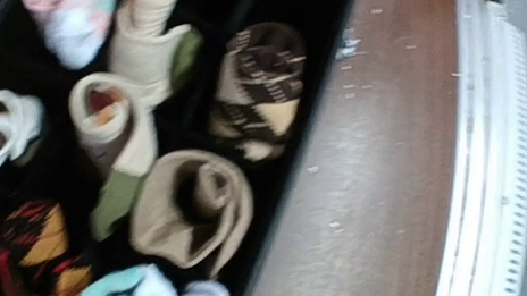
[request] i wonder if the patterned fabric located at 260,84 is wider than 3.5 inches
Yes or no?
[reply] No
